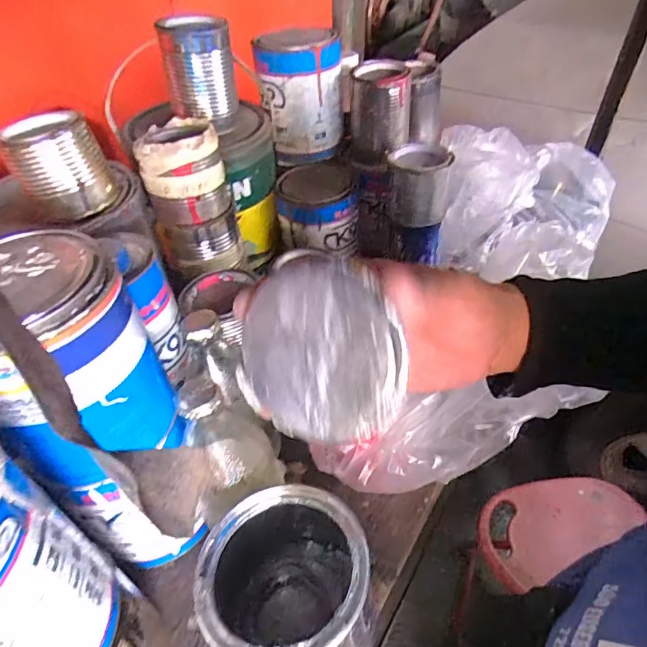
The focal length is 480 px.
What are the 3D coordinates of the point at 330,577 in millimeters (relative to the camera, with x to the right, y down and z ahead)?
(5, 188, 349)

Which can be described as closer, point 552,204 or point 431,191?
point 431,191

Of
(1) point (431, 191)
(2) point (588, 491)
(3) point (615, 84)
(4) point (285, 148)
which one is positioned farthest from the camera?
(2) point (588, 491)

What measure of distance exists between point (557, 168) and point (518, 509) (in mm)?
585

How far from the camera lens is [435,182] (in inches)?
20.33

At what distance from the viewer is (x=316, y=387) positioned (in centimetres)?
21.8

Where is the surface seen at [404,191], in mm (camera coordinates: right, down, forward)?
(90, -145, 524)

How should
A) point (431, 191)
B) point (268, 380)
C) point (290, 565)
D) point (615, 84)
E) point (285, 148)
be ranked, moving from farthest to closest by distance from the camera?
1. point (615, 84)
2. point (285, 148)
3. point (431, 191)
4. point (290, 565)
5. point (268, 380)

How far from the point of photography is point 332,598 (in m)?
0.338

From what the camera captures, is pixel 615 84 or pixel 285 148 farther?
pixel 615 84

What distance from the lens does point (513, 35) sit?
1.176 m

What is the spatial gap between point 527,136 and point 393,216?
64.1cm

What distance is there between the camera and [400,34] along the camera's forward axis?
2.023 metres

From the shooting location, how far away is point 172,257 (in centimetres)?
49.8

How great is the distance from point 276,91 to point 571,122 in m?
0.662

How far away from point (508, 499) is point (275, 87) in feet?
2.549

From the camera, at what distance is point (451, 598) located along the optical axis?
1.138m

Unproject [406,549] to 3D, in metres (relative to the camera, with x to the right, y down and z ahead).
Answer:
(0.067, 0.182, 0.378)

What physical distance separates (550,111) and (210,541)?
99.2cm

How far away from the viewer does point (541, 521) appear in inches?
32.62

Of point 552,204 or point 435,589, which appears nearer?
point 552,204

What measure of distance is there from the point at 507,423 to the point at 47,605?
0.300 m

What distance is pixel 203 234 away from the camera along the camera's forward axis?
462mm
